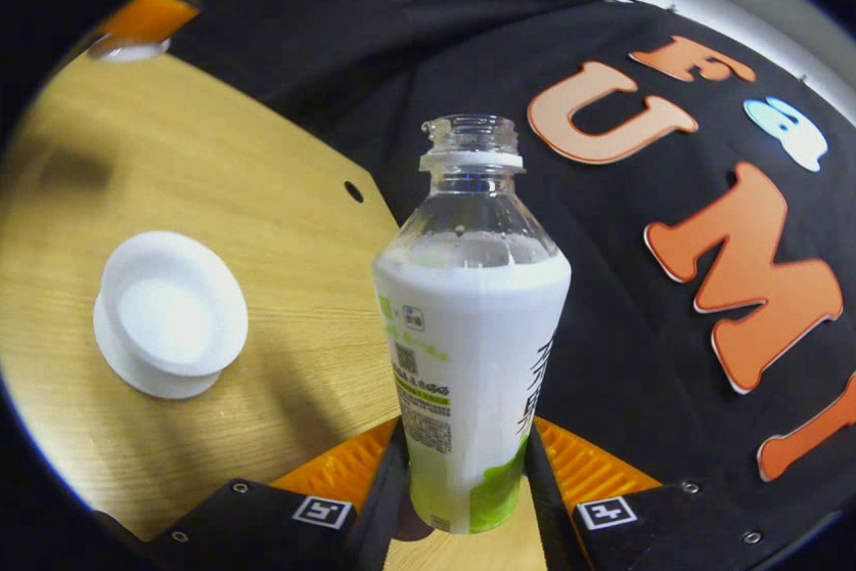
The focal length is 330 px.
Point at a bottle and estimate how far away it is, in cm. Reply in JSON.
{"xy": [472, 268], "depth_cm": 8.1}
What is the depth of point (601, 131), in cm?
53.8
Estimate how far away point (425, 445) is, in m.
0.105
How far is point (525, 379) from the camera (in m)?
0.095
